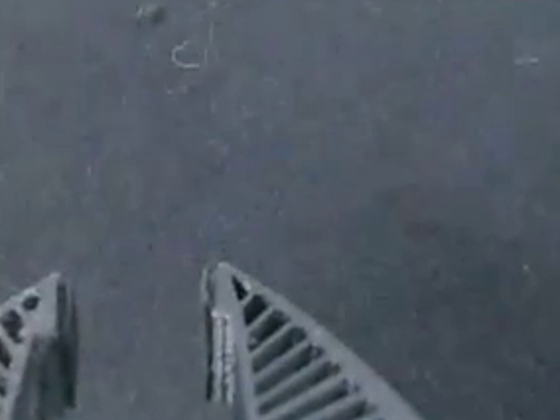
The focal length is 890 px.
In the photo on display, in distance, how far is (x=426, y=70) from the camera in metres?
0.252

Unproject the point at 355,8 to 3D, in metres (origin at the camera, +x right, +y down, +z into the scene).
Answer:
(0.022, -0.058, 0.263)

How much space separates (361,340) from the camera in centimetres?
21.6

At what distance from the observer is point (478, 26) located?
0.258 meters

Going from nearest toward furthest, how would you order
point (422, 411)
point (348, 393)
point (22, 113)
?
point (348, 393) → point (422, 411) → point (22, 113)

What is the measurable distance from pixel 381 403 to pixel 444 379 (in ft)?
0.366

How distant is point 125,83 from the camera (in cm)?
25.5

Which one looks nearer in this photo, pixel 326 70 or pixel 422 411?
pixel 422 411

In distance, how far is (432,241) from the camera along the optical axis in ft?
0.745

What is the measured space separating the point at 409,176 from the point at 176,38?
8.0 centimetres

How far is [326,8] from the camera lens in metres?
0.264

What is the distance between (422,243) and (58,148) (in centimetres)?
10.1

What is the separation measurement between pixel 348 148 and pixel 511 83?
4.7 cm

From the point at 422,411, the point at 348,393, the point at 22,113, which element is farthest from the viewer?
the point at 22,113

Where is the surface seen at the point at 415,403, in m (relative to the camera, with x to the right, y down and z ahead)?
(0.030, 0.043, 0.209)

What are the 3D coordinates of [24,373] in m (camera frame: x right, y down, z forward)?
(-0.031, 0.020, 0.106)

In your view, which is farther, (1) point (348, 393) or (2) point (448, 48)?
(2) point (448, 48)

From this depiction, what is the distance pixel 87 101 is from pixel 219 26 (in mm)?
45

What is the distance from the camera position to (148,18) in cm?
26.6

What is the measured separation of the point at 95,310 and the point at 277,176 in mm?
59

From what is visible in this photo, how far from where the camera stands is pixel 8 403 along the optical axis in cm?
10.1

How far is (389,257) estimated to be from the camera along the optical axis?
226 mm

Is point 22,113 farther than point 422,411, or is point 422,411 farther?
point 22,113
